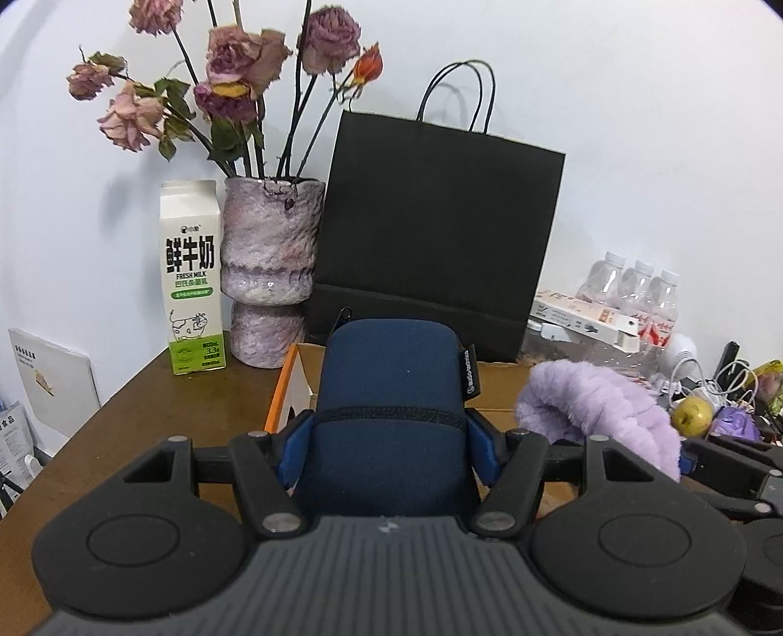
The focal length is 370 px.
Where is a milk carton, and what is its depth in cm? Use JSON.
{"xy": [194, 279], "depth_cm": 37.4}
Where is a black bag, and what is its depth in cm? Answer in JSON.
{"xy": [436, 230], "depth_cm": 38.4}
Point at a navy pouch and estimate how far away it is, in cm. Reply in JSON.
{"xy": [392, 401], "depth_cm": 13.5}
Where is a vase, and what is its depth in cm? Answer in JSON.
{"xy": [269, 264], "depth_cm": 39.0}
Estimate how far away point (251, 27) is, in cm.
37.7
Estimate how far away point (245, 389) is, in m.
0.41
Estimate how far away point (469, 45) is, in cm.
38.6
